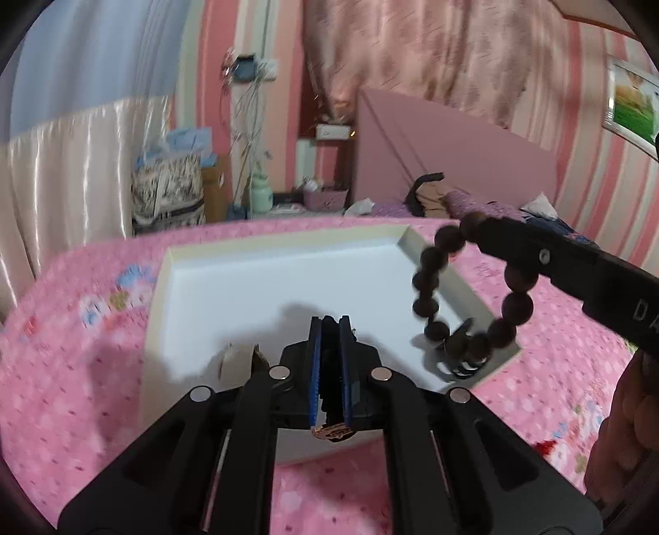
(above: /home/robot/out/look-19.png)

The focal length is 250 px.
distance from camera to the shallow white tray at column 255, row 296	0.27 m.
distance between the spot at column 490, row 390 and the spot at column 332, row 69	1.16 m.
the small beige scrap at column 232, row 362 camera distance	0.17 m.
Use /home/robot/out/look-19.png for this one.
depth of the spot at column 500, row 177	1.30 m.
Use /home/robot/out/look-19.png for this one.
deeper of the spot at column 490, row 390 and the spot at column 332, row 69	The spot at column 332, row 69.
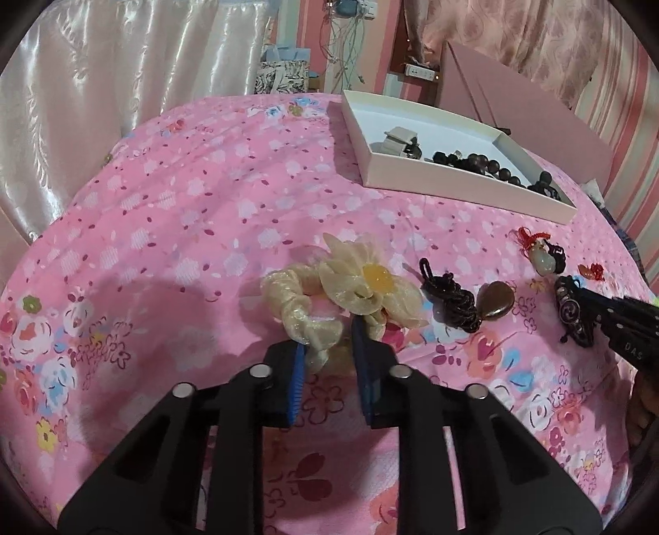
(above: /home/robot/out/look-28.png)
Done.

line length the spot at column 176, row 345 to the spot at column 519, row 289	0.24 m.
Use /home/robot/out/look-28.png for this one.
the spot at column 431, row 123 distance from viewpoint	0.39 m.
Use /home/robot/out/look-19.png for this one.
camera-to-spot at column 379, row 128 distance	1.01 m.
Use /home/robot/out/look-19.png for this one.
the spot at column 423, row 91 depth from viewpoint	1.00 m.
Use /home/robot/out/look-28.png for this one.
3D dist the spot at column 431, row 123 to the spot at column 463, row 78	0.93 m.
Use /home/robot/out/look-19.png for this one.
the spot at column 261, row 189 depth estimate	1.08 m.
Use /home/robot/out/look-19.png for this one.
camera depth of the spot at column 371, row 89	0.92 m.
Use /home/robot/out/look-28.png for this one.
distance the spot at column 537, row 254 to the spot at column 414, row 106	0.33 m.
